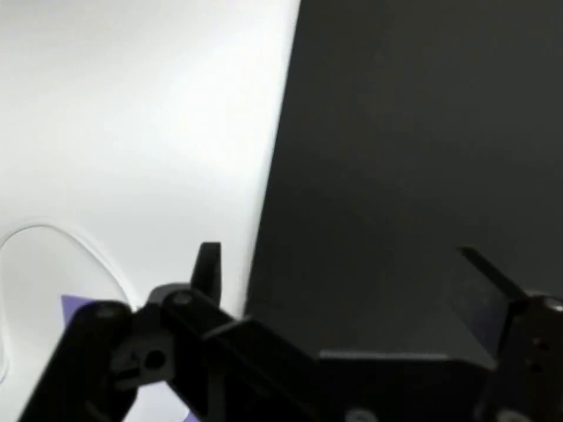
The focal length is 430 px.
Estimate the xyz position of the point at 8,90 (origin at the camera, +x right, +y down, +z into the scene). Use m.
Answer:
(-0.323, -0.143, 0.492)

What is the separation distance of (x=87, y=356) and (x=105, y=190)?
46.2cm

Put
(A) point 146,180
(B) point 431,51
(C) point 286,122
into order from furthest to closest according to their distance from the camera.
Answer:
(A) point 146,180, (C) point 286,122, (B) point 431,51

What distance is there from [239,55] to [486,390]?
417 mm

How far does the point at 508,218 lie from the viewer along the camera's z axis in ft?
1.484

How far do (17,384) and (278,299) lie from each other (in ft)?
1.482

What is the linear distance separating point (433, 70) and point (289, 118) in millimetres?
145

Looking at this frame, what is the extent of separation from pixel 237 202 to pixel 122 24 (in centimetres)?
22.6

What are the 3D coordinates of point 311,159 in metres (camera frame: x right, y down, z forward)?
(0.031, -0.056, 0.463)

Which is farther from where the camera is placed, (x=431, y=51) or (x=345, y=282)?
(x=345, y=282)

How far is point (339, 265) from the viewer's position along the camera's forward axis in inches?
19.58

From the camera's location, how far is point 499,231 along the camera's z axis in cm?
45.8

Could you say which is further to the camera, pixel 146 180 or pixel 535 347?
pixel 146 180

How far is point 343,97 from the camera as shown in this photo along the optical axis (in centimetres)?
43.8

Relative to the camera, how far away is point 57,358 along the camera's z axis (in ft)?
0.290

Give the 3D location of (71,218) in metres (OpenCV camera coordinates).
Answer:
(-0.268, 0.010, 0.535)

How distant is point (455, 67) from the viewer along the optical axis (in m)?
0.415

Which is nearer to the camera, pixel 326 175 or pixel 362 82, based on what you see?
pixel 362 82

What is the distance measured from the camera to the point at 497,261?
0.469m

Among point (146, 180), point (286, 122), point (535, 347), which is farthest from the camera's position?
point (146, 180)

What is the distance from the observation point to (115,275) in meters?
0.547

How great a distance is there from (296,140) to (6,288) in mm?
463

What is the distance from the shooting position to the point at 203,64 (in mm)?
449
